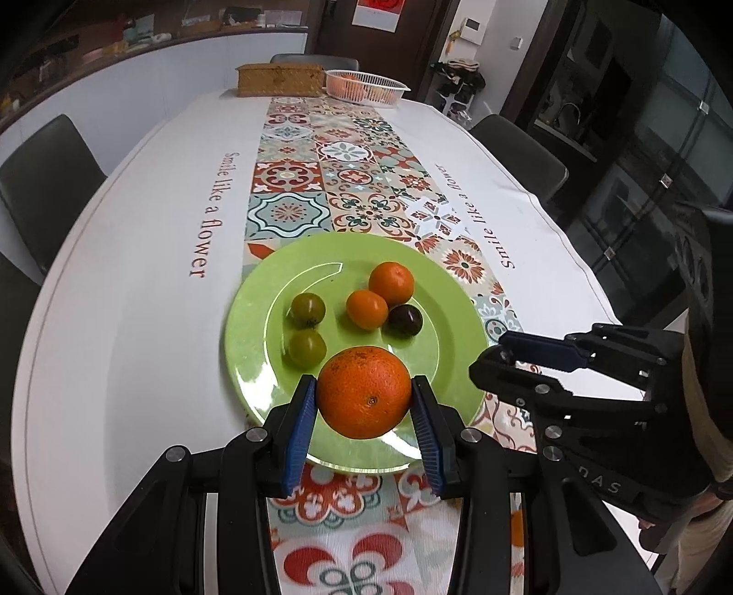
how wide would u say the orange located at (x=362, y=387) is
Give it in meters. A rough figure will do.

0.04 m

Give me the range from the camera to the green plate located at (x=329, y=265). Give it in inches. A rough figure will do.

10 in

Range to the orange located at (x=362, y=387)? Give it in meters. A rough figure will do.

0.11 m

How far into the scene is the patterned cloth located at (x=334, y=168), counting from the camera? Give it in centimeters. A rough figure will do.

39 cm

